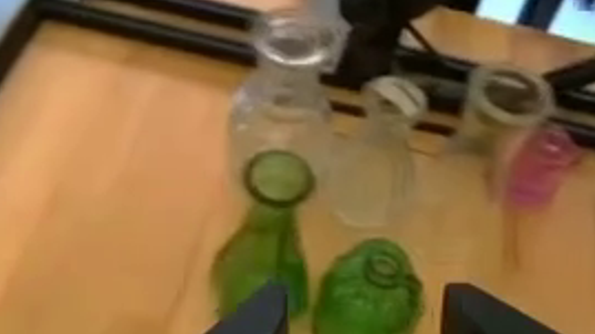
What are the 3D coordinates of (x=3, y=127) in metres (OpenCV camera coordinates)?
(-0.289, -0.039, 0.702)

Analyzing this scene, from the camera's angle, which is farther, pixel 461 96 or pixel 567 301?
pixel 461 96

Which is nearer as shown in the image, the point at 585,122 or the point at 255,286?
the point at 255,286

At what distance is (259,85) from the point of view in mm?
451

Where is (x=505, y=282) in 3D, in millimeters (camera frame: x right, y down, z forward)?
(194, 108, 666)

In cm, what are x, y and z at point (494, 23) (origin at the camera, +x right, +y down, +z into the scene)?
(24.3, -17.7, 88.7)

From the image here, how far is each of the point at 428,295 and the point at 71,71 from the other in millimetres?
466

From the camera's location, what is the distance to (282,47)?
42.9 centimetres

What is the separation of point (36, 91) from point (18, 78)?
2.7 centimetres

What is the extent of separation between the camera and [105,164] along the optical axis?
0.690 m

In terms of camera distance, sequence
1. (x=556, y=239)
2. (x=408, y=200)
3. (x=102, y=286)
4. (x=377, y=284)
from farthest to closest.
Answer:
1. (x=556, y=239)
2. (x=102, y=286)
3. (x=408, y=200)
4. (x=377, y=284)

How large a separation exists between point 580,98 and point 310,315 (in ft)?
1.615

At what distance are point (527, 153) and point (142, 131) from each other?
14.89 inches

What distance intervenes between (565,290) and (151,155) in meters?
0.416

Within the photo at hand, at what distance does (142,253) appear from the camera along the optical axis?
0.637m

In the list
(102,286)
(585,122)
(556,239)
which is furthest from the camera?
(585,122)

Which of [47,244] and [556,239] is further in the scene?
[556,239]

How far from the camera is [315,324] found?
44.6 centimetres

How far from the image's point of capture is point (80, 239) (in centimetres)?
63.6

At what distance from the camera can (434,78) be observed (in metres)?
0.807

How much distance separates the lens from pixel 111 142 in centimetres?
70.9

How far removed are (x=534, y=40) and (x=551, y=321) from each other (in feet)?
1.239

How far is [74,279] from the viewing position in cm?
61.1
